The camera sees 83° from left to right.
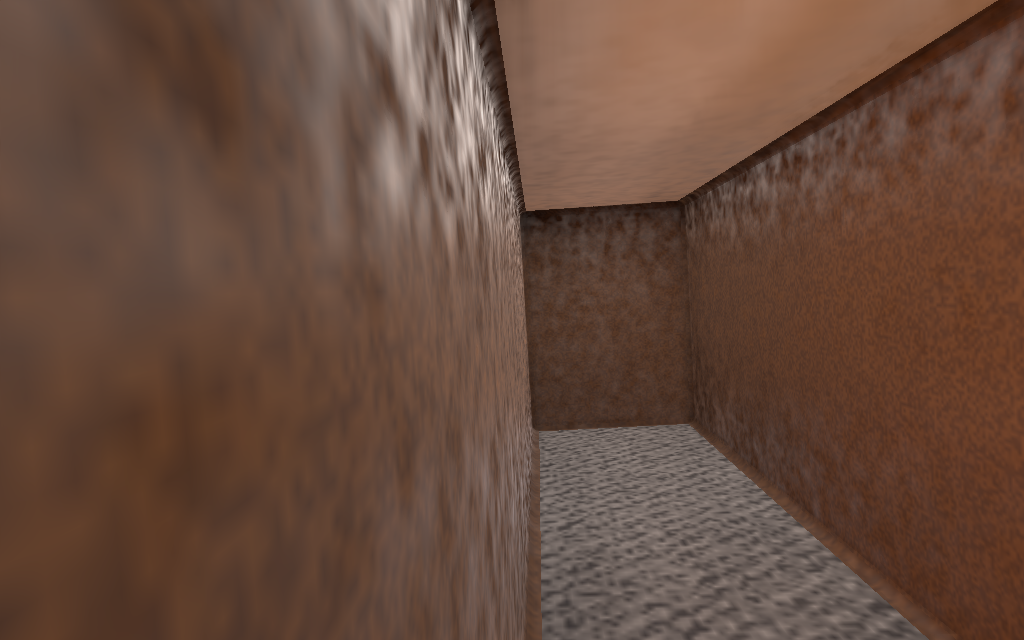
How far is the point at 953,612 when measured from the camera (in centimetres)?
94.5

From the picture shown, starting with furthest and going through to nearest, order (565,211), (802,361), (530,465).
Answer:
1. (565,211)
2. (530,465)
3. (802,361)

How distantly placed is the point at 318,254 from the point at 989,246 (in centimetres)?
98.9

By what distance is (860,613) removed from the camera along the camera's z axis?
1049 mm

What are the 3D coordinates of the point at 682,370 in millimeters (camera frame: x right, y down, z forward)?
(736, 218, 2519)

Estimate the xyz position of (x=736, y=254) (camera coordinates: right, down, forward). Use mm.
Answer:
(717, -209, 1864)

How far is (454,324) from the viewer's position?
1.341 feet

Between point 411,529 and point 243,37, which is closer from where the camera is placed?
point 243,37

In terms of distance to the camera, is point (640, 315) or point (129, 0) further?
point (640, 315)

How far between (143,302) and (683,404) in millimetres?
2592

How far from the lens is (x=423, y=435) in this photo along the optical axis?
0.283 meters

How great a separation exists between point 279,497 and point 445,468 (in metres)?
0.215

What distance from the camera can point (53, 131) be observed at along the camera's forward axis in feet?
0.241

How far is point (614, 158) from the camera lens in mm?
1549

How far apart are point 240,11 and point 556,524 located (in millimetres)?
1535

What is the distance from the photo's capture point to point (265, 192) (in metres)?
0.131

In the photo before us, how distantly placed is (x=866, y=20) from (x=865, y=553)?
3.308 feet

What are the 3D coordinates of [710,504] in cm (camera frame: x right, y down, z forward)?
(54.3, 50.5, 159.6)

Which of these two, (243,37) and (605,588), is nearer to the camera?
(243,37)

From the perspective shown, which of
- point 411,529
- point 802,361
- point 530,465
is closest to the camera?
point 411,529

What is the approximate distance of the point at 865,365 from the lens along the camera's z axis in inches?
45.62

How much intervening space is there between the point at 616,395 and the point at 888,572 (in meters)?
1.449

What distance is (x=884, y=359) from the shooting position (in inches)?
43.04
